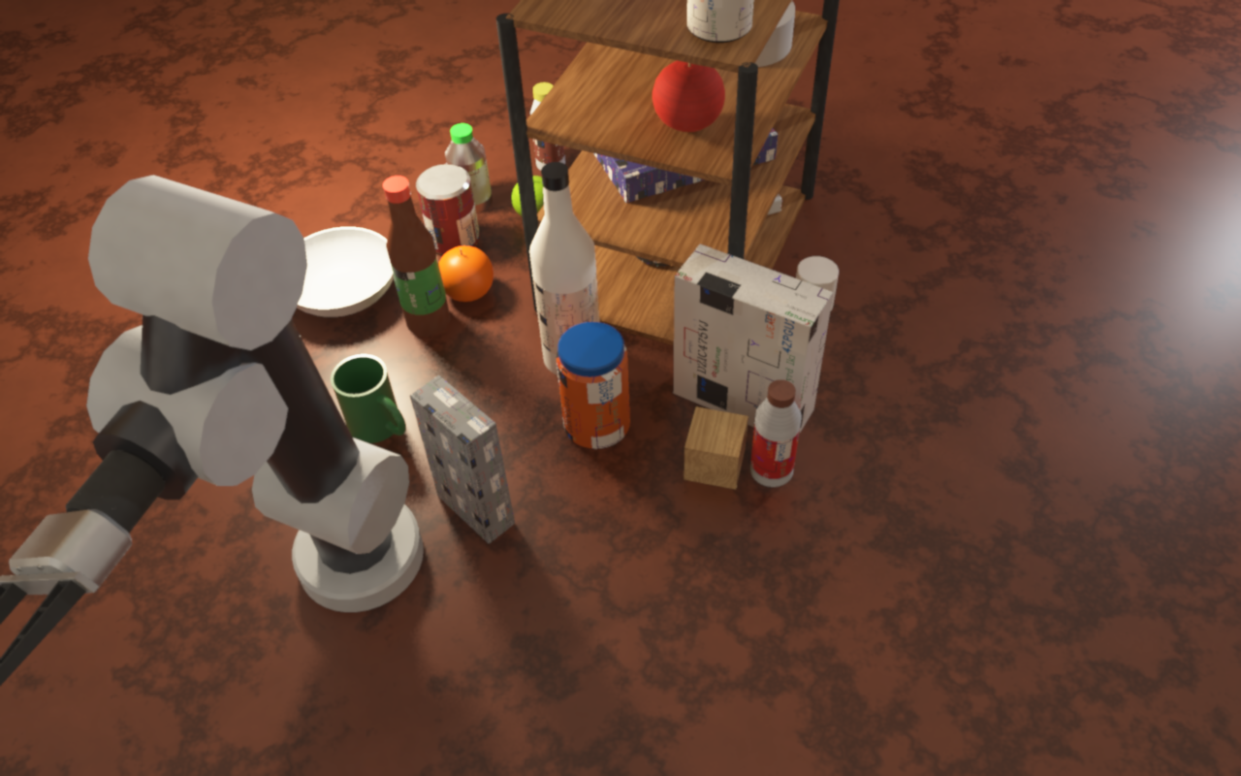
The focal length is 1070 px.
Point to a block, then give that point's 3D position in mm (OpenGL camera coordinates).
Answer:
(715, 447), at (108, -68, -1217)

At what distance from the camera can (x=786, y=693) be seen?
3.573 ft

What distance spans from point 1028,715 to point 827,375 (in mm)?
473

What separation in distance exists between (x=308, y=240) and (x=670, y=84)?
600mm

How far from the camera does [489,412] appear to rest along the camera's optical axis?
1.341m

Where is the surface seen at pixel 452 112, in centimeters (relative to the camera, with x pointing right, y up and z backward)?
(-27.6, 45.2, -175.8)

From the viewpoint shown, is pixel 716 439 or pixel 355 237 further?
pixel 355 237

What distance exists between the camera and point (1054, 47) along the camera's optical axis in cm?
182.5

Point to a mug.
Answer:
(369, 407)

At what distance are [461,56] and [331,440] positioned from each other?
3.505ft

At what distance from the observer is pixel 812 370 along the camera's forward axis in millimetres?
1233

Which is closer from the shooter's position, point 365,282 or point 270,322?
point 270,322

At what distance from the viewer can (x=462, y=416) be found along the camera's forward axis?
3.607ft

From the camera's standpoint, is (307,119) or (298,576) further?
(307,119)

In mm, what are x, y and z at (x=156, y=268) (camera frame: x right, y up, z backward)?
(-334, 86, -773)

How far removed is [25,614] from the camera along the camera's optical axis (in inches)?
46.28

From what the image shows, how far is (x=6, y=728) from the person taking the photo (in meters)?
1.090

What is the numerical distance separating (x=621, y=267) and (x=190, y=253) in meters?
0.795

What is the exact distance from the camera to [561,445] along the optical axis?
1.304 m
